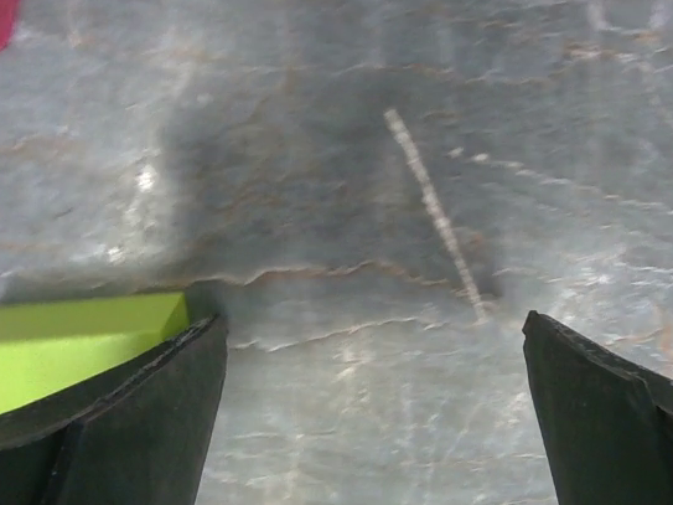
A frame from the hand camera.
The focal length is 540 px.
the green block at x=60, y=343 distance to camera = 5.0 inches
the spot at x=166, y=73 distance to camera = 5.2 inches
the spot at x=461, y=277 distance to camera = 6.1 inches
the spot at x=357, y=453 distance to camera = 6.8 inches
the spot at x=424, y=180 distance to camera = 5.7 inches
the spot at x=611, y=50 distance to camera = 5.3 inches
